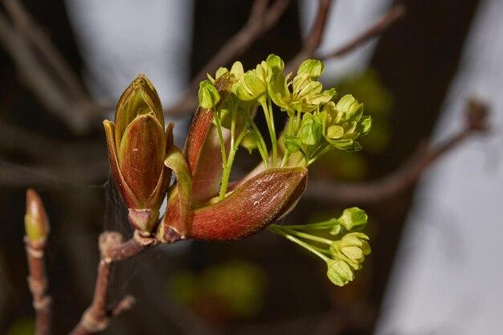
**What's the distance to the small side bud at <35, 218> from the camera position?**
6 inches

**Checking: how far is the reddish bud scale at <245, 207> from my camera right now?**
5 inches

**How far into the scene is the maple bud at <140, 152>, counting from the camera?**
5 inches

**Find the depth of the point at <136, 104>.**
5 inches

